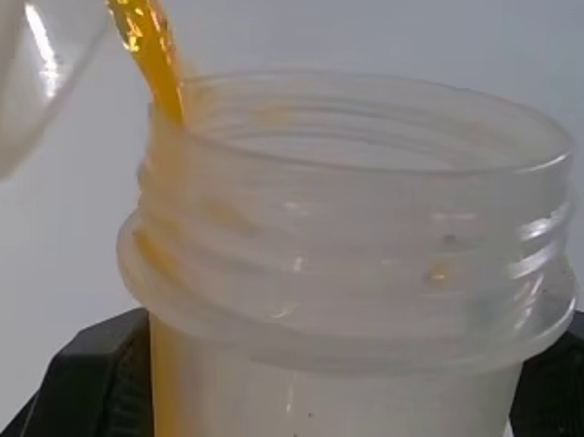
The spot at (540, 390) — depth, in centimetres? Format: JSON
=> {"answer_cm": 8.3}
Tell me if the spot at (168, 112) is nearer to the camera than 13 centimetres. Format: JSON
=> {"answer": true}
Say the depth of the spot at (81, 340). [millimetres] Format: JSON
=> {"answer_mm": 78}
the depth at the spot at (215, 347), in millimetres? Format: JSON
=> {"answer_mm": 77}
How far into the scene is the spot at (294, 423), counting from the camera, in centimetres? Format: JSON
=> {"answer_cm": 8.1}
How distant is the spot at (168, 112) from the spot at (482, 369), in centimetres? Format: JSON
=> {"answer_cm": 4.5}
